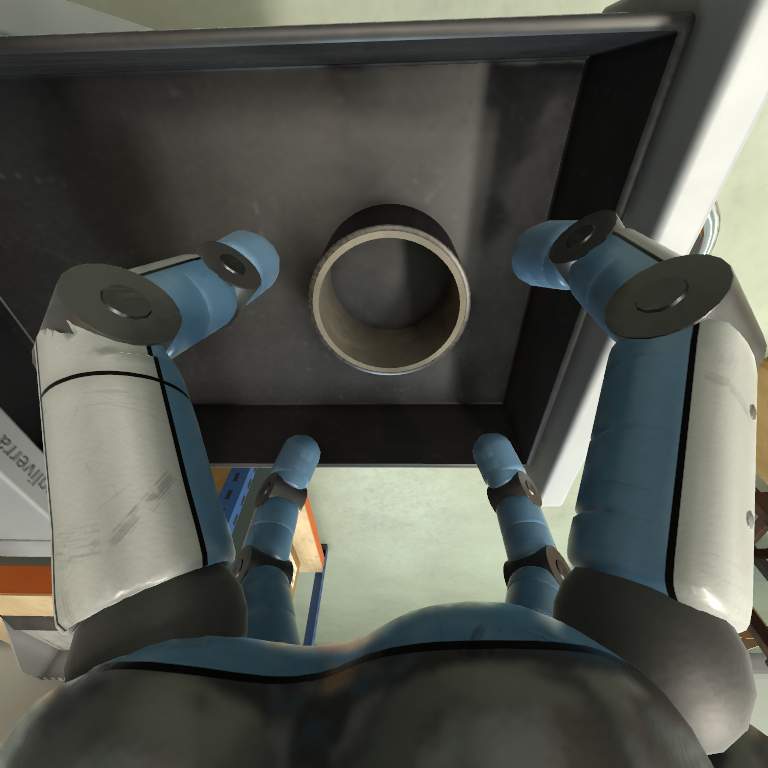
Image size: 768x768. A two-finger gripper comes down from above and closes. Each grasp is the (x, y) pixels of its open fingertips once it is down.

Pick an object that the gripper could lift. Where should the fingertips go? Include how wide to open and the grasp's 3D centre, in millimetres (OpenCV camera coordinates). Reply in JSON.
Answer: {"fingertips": [[310, 274], [470, 269]], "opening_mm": 90, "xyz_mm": [3, -63, 197]}

